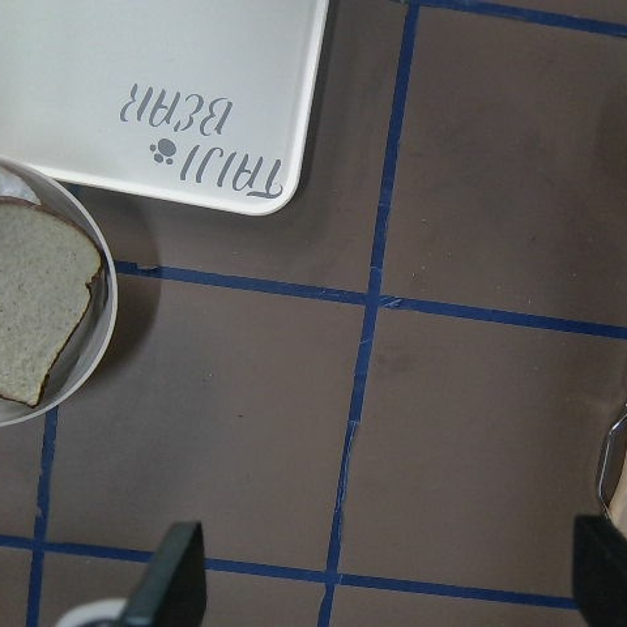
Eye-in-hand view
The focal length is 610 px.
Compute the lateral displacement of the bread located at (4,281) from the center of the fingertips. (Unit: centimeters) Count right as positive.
-23.8
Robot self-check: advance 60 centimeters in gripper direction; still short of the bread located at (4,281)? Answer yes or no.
No
